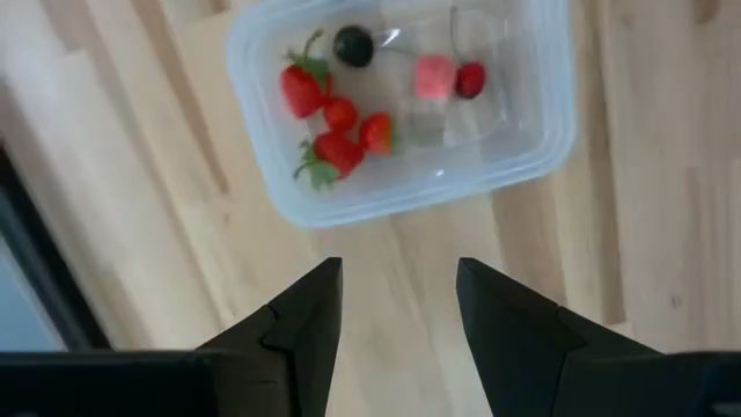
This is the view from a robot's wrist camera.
[request] Point the gripper at the dark cherry @ [353, 45]: going by the camera picture, up or down?
[reply] up
[request] Tell me the sideways offset of the strawberry @ [332, 156] relative to the end effector. Use cm.
[reply] left by 3.8
[request] Side of the dark cherry @ [353, 45] with respect to the end effector: left or right?
[reply] left
[request] How far to go forward till I'm level with the dark cherry @ [353, 45]? Use cm. Number only.
[reply] 15.6
